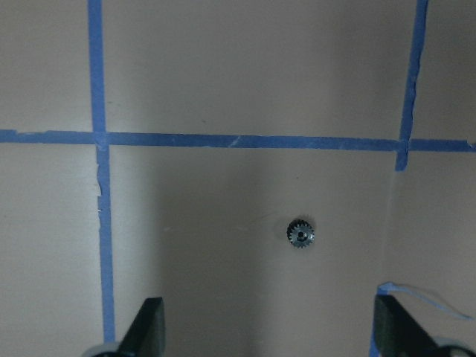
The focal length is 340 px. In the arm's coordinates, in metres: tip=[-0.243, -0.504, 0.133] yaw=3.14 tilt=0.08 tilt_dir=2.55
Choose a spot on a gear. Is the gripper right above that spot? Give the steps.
Gear: at (300, 230)
Going straight down, the gripper lands at: (245, 224)
Error right in the picture ≈ 0.045 m
Error up in the picture ≈ -0.006 m
Picture right, in the arm's axes = (cos(yaw), sin(yaw)) = (cos(3.14), sin(3.14)) = (-1.000, 0.002)
Picture up, in the arm's axes = (-sin(yaw), cos(yaw)) = (-0.002, -1.000)
Move = error right × picture right + error up × picture up = 0.045 × (-1.000, 0.002) + (-0.006) × (-0.002, -1.000) = (-0.045, 0.006) m
Target = tip + move = (-0.243, -0.504) + (-0.045, 0.006) = (-0.288, -0.498) m
Length of the move = √((-0.045)² + 0.006²) = 0.045 m
Lined up (within 0.02 m)? 0.045 ≥ 0.02, so no
